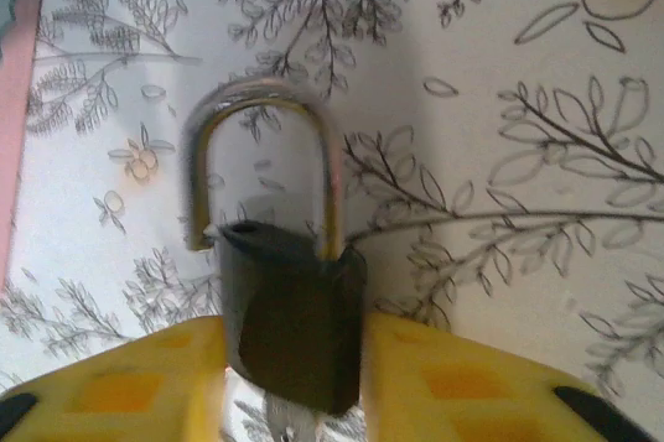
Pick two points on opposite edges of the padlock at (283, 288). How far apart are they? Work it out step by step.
True size ≈ 6.3 cm
Edges: (242, 79), (307, 406)
Size in the image = √((307 − 242)² + (406 − 79)²) = 333 px
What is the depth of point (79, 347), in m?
0.13
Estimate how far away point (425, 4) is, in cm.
8.0
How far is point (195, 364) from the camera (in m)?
0.07
